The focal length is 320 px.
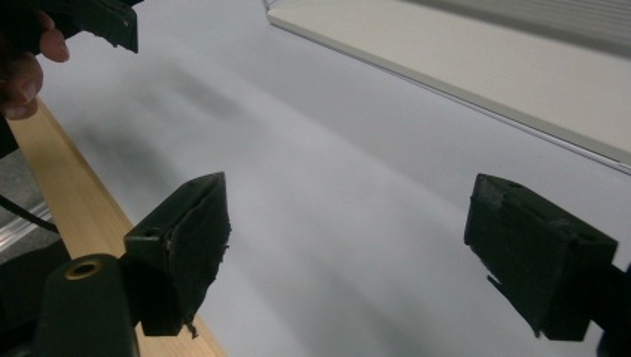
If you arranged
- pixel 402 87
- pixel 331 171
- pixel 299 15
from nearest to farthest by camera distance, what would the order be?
1. pixel 331 171
2. pixel 402 87
3. pixel 299 15

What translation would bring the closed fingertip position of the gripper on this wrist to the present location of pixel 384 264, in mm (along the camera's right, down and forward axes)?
(31, 42, 72)

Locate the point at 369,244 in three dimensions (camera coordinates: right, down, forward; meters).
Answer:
(0.033, 0.040, 0.192)

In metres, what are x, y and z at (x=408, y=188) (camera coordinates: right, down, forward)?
(0.061, 0.007, 0.210)

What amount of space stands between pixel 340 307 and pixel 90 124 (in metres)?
0.297

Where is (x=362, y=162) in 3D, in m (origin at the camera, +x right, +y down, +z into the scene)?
(0.033, -0.011, 0.228)

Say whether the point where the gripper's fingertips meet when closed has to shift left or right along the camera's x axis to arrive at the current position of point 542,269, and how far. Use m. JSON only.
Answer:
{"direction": "right", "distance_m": 0.041}

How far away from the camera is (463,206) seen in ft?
0.642

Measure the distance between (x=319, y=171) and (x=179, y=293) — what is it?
16.9 centimetres

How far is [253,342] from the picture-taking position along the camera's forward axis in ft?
0.563

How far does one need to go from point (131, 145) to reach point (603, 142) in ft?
1.131

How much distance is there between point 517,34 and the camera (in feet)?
0.845

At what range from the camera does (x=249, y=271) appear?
0.643 ft

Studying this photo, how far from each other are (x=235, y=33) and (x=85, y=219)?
0.241m

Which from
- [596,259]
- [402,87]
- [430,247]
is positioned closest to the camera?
[596,259]

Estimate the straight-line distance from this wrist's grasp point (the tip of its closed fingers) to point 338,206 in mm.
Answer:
100

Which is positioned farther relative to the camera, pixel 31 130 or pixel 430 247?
pixel 31 130

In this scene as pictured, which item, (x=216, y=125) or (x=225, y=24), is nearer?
(x=216, y=125)

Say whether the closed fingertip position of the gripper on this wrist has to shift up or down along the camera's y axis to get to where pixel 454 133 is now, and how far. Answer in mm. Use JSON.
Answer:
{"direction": "up", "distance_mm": 38}

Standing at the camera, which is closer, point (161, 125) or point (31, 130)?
point (161, 125)

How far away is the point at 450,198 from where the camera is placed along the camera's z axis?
20.0cm

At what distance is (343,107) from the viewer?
26.3 cm

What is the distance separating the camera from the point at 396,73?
271 mm

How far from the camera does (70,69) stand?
38.2cm

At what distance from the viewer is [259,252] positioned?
0.663 ft

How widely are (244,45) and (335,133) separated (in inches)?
6.67

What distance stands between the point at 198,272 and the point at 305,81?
24.3cm
